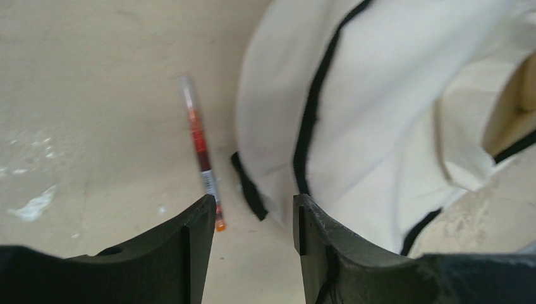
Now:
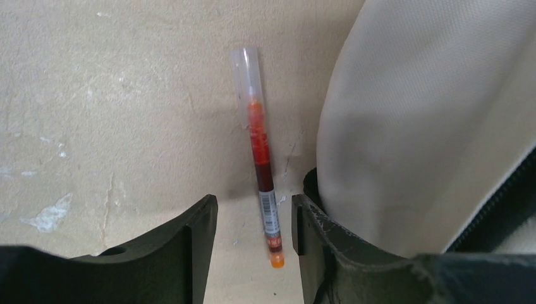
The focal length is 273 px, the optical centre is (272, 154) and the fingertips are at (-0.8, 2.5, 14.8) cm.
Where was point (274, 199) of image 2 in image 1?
[213, 175]
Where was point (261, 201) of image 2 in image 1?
[203, 178]
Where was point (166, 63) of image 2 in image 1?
[130, 87]
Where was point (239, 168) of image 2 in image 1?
[181, 154]
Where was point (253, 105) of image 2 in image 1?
[191, 112]
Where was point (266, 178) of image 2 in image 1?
[205, 161]
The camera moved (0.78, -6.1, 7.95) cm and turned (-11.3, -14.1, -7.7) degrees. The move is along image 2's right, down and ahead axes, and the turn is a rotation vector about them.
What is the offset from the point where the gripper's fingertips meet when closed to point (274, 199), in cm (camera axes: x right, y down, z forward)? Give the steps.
Same point in image 1: (213, 175)
Lens distortion: small
Corrected for the turn = (213, 175) rotated by (11.3, 14.1, 7.7) degrees = (282, 117)
Disparity in y = 117 − 199 = -82 px
Pixels from centre = 117 − 154 = -37 px
Depth = (focal length × move down − pixels from centre × move ahead) ÷ disparity = (273 × (-6.1) − (-37) × 7.95) ÷ (-82) = (-1665.3 − (-294.15)) ÷ (-82) = -1371.15 ÷ (-82) = 16.7 cm
Right of the camera = (x − centre x) × depth ÷ focal length = (274 − 272) × 16.7 ÷ 273 = 0.1 cm
Down from the camera = (y − centre y) × depth ÷ focal length = (199 − 154) × 16.7 ÷ 273 = 2.8 cm
From the fingertips = (right, down, depth) − fingertips = (0.1, 2.8, 16.7) − (-0.8, 2.5, 14.8) = (0.9, 0.3, 1.9) cm
If I closed now, would that point be between the fingertips? maybe
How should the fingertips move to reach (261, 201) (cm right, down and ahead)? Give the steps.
Same point in image 1: (203, 178)
Lens distortion: small
Corrected for the turn = (203, 178) rotated by (11.3, 14.1, 7.7) degrees = (273, 119)
Disparity in y = 119 − 201 = -82 px
Pixels from centre = 119 − 154 = -35 px
Depth = (focal length × move down − pixels from centre × move ahead) ÷ disparity = (273 × (-6.1) − (-35) × 7.95) ÷ (-82) = (-1665.3 − (-278.25)) ÷ (-82) = -1387.05 ÷ (-82) = 16.9 cm
Right of the camera = (x − centre x) × depth ÷ focal length = (261 − 272) × 16.9 ÷ 273 = -0.7 cm
Down from the camera = (y − centre y) × depth ÷ focal length = (201 − 154) × 16.9 ÷ 273 = 2.9 cm
From the fingertips = (right, down, depth) − fingertips = (-0.7, 2.9, 16.9) − (-0.8, 2.5, 14.8) = (0.1, 0.4, 2.1) cm
If I closed now, would that point be between the fingertips? no
